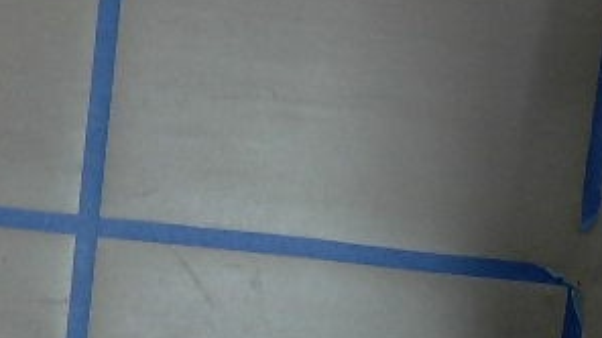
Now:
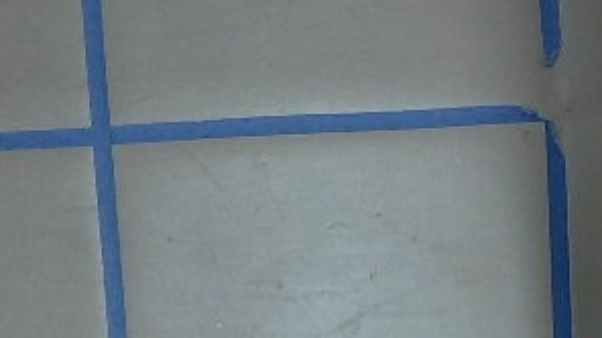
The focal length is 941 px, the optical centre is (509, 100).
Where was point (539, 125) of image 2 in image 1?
[562, 289]
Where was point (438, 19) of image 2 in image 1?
[476, 163]
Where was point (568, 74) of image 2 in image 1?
[601, 242]
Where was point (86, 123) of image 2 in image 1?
[73, 209]
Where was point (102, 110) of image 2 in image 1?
[93, 199]
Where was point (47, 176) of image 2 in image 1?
[20, 259]
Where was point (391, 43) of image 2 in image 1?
[422, 180]
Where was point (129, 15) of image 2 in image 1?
[142, 102]
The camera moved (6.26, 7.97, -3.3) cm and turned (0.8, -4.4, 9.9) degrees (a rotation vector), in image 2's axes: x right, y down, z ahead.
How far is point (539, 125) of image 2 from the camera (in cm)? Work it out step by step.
In image 1: (562, 289)
Lens distortion: small
Corrected for the turn = (562, 289) rotated by (-0.8, 4.4, -9.9) degrees = (668, 286)
Disparity in y = 286 - 125 = 161 px
Pixels from centre = 286 - 100 = 186 px
Depth = (focal length * move down - pixels from centre * move ahead) / disparity = (941 * 7.97 - 186 * (-3.3)) / 161 = (7499.77 - (-613.8)) / 161 = 8113.57 / 161 = 50.4 cm
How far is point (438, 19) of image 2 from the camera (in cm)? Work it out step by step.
In image 1: (476, 163)
Lens distortion: small
Corrected for the turn = (476, 163) rotated by (-0.8, 4.4, -9.9) degrees = (560, 175)
Disparity in y = 175 - 19 = 156 px
Pixels from centre = 175 - 100 = 75 px
Depth = (focal length * move down - pixels from centre * move ahead) / disparity = (941 * 7.97 - 75 * (-3.3)) / 156 = (7499.77 - (-247.5)) / 156 = 7747.27 / 156 = 49.7 cm
